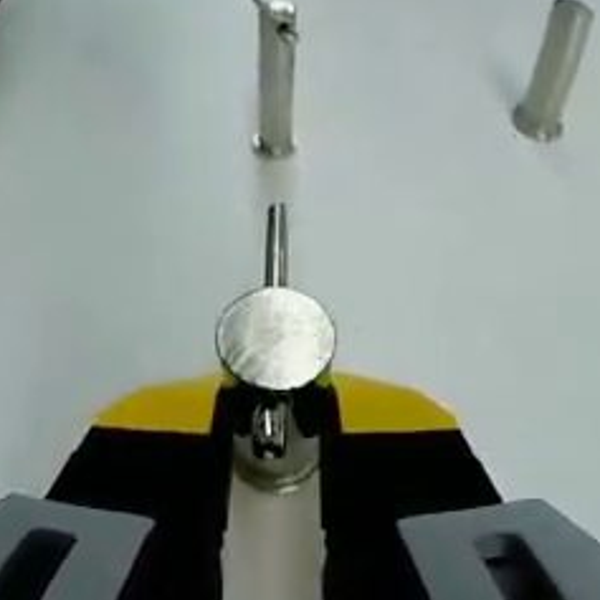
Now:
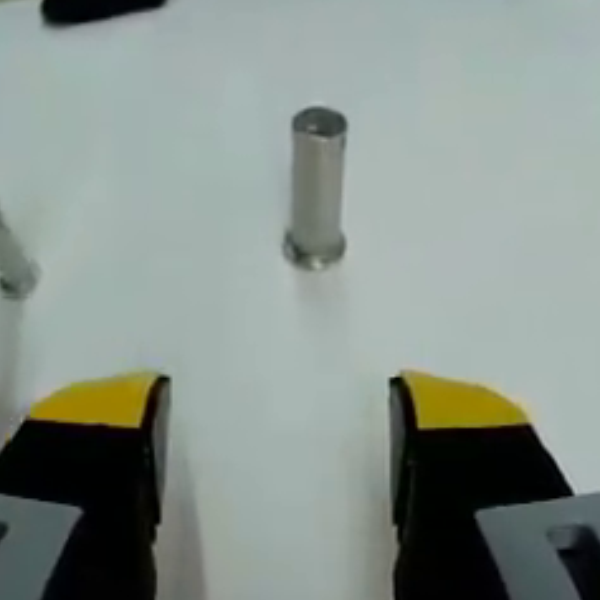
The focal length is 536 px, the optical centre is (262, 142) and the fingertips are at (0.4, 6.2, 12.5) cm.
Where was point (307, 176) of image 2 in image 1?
[554, 50]
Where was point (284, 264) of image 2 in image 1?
[514, 134]
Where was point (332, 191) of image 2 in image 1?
[570, 67]
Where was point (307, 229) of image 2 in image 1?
[540, 100]
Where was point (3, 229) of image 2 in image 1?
[287, 79]
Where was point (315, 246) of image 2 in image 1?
[545, 118]
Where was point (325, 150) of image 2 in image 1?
[575, 25]
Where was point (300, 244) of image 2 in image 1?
[530, 115]
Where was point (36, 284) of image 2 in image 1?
[291, 148]
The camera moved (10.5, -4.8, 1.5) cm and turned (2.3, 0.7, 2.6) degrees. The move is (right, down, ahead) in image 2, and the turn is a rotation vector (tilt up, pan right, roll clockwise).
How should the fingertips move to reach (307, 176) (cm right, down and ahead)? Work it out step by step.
Same point in image 1: (554, 50)
Lens distortion: too large to triangulate
Depth ≈ 19.0 cm
Right of the camera = (x - centre x) × depth / focal length = (307 - 262) × 19.0 / 536 = 1.6 cm
Down from the camera = (y - centre y) × depth / focal length = (176 - 142) × 19.0 / 536 = 1.2 cm
Offset = (right, down, depth) - fingertips = (1.6, 1.2, 19.0) - (0.4, 6.2, 12.5) = (1.2, -5.0, 6.5) cm
Would the fingertips close on that exact spot? no
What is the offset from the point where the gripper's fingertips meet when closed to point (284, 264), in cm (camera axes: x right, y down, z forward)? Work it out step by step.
Same point in image 1: (514, 134)
Lens distortion: too large to triangulate
Depth ≈ 21.6 cm
Right of the camera = (x - centre x) × depth / focal length = (284 - 262) × 21.6 / 536 = 0.9 cm
Down from the camera = (y - centre y) × depth / focal length = (264 - 142) × 21.6 / 536 = 4.9 cm
Offset = (right, down, depth) - fingertips = (0.9, 4.9, 21.6) - (0.4, 6.2, 12.5) = (0.5, -1.3, 9.1) cm
Would the fingertips close on that exact spot? no
